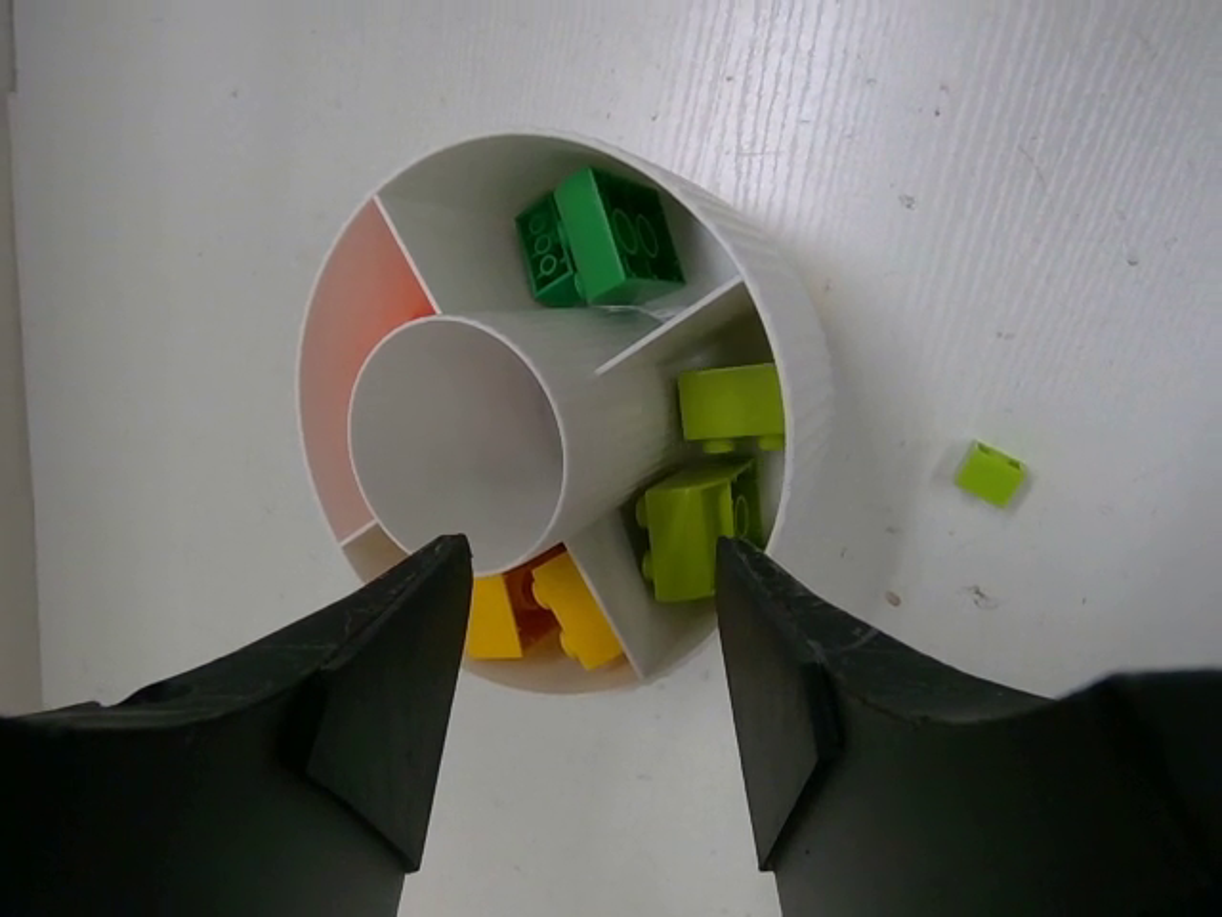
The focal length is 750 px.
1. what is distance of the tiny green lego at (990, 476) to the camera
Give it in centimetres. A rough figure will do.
Its depth is about 22 centimetres.
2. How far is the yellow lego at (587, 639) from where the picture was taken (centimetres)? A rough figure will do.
I'd say 20 centimetres.
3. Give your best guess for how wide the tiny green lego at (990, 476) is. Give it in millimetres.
Maybe 17 millimetres.
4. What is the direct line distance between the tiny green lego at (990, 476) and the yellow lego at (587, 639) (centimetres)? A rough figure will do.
Looks like 13 centimetres.
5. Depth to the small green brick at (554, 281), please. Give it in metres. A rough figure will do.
Roughly 0.23 metres from the viewpoint.
